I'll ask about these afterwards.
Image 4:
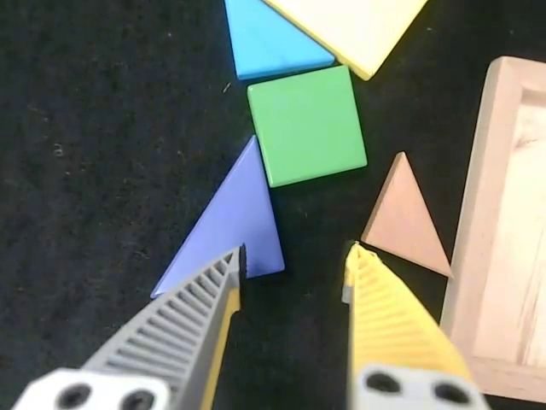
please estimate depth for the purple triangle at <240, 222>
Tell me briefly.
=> Looks like 132 millimeters.
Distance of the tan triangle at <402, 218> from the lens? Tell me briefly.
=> 136 millimeters from the camera.
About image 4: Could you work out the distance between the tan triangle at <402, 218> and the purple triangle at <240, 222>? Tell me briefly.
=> That's roughly 57 millimeters.
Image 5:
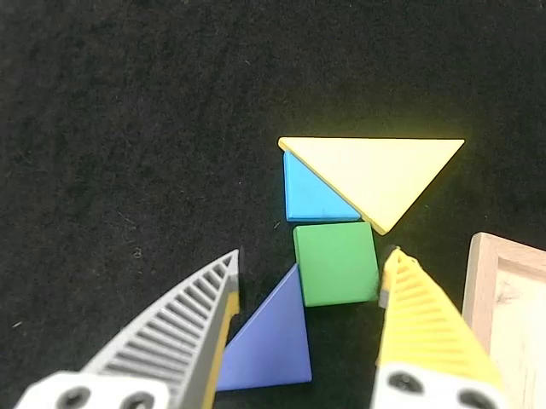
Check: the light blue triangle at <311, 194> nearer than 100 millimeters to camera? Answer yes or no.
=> No.
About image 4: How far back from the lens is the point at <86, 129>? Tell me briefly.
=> The depth is 140 millimeters.
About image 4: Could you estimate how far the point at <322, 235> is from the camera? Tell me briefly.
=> The point at <322, 235> sits about 144 millimeters away.
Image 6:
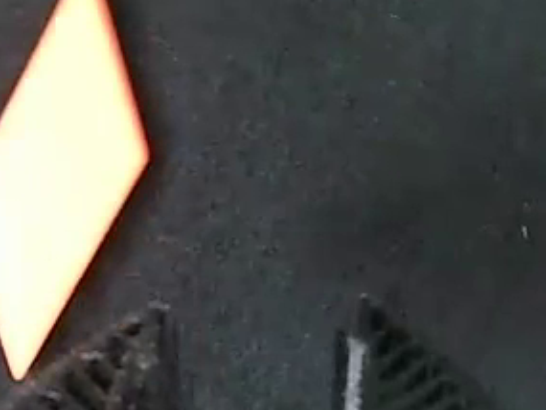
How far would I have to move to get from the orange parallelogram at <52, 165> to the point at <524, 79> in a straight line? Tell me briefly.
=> 89 millimeters
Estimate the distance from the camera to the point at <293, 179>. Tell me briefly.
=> Somewhere near 165 millimeters.
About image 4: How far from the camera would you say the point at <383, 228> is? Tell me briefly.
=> Roughly 136 millimeters from the viewpoint.
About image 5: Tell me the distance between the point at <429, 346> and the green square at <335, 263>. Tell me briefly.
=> Somewhere around 83 millimeters.
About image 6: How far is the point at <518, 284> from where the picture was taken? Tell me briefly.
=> It's roughly 173 millimeters from the lens.
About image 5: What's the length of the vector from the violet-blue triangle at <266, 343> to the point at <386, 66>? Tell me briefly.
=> Straight line: 164 millimeters.
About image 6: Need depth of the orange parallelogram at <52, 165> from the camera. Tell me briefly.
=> Depth: 152 millimeters.
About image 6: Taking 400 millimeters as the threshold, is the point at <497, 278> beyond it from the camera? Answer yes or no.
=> No.
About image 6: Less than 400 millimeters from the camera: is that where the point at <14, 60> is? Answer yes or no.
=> Yes.
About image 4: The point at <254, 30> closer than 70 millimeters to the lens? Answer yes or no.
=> No.
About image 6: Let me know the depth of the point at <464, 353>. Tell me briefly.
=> Maybe 174 millimeters.
